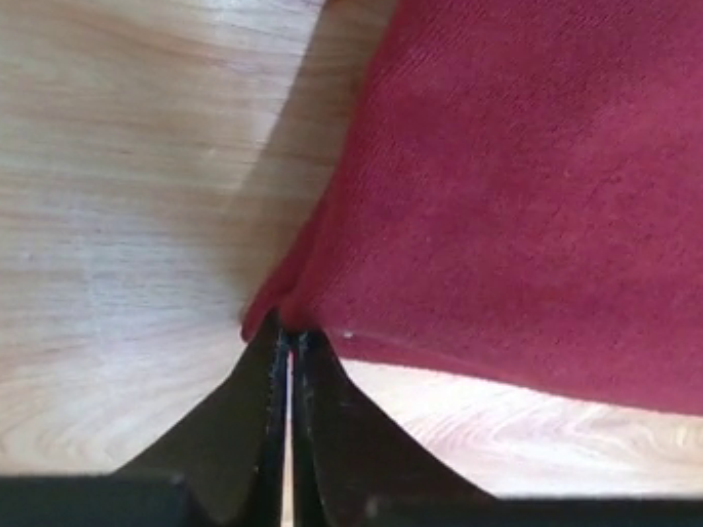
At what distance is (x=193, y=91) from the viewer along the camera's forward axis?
0.367 ft

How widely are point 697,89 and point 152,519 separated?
0.402ft

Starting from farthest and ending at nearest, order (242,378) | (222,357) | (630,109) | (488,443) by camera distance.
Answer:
1. (488,443)
2. (222,357)
3. (630,109)
4. (242,378)

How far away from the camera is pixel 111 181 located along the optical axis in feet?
0.389

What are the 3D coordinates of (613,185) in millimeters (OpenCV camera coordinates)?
(44, -13, 139)

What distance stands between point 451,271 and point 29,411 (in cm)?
8.4

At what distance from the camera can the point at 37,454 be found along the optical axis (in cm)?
16.0

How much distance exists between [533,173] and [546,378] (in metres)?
0.050

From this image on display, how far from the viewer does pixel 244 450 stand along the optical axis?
0.276 feet

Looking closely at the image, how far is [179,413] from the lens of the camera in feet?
0.542

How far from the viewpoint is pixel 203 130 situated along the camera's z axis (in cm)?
11.7

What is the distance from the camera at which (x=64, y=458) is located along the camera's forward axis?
164 mm

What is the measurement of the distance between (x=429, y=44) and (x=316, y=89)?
0.70 inches

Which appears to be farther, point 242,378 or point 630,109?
point 630,109

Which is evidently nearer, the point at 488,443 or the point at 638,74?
the point at 638,74

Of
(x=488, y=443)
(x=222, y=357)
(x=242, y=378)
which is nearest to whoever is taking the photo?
(x=242, y=378)

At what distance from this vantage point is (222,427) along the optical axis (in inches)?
3.59

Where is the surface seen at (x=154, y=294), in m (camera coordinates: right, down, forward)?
(-0.035, 0.005, 0.138)

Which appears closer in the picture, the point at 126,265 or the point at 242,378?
the point at 242,378

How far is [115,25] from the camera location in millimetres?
101

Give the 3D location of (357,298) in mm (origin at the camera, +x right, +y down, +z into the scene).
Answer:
(1, 6, 142)

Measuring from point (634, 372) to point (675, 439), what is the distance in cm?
10.1

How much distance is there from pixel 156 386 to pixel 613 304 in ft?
0.294
